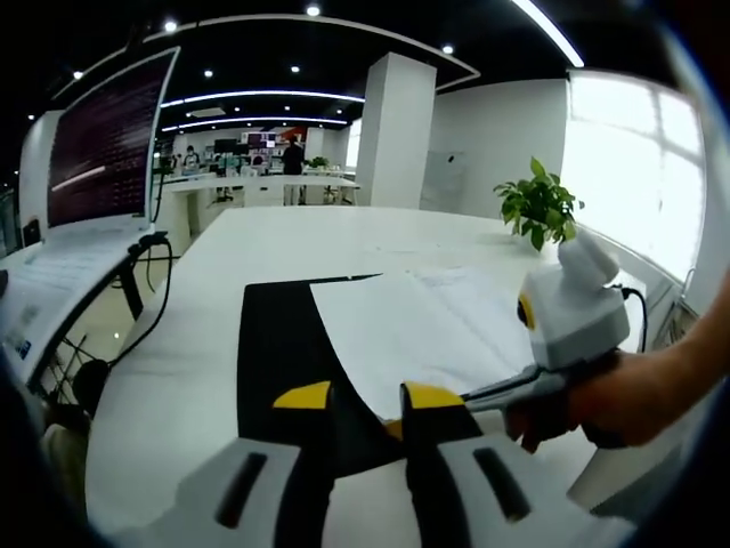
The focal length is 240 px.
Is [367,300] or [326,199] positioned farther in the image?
[326,199]

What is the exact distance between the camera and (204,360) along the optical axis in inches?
8.36

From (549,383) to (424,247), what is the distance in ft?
1.899

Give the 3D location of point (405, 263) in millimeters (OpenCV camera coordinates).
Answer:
(84, -24, 529)

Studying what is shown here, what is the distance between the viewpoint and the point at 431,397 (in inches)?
3.64

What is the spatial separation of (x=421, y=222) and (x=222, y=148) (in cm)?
547.1

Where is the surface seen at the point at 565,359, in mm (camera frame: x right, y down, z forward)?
(106, 46, 90)

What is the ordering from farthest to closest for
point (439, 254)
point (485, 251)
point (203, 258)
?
point (485, 251)
point (439, 254)
point (203, 258)

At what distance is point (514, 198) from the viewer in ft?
2.660

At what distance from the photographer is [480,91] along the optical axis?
2.475m

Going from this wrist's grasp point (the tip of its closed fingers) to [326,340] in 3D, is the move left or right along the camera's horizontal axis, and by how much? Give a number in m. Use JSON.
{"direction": "left", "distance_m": 0.053}

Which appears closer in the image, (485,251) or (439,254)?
(439,254)

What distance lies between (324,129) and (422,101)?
14.267ft

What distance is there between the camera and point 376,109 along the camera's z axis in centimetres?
247.6

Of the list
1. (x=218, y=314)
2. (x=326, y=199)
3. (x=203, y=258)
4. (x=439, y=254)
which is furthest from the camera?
(x=326, y=199)

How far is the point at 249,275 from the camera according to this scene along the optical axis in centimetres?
40.1

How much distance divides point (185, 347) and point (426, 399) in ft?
0.920

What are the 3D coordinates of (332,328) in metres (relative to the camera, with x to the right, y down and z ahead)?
(-0.045, 0.069, 0.299)

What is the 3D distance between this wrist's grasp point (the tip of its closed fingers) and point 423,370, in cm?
14.7

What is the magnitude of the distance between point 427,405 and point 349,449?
12.0 cm

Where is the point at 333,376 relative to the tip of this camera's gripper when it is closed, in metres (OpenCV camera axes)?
(-0.039, 0.046, 0.114)

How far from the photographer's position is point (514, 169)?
2.280 meters

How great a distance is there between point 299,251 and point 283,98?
6254 millimetres

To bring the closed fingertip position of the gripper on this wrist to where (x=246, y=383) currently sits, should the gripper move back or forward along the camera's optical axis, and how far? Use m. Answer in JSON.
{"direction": "forward", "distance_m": 0.086}

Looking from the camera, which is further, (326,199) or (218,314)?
(326,199)

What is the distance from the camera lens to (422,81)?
91.19 inches

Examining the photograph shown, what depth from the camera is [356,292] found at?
0.383m
